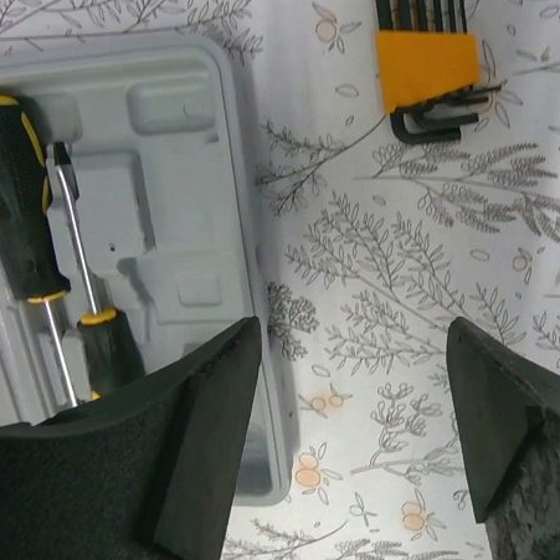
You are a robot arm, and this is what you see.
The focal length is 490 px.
Q: Would turning the camera left reduce the error in centring the tool case near [142, 107]?
A: yes
Q: If you faced the camera, which of your ears, right or left, would be farther from the screwdriver near [0, 138]?
A: left
